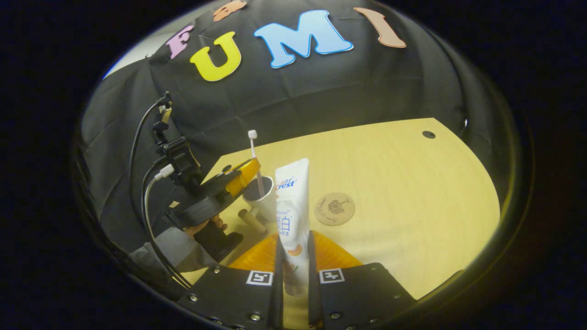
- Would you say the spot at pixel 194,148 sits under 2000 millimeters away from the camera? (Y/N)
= Y
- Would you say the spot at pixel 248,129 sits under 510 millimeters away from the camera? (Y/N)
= N
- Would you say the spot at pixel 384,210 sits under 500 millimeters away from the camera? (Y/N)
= Y
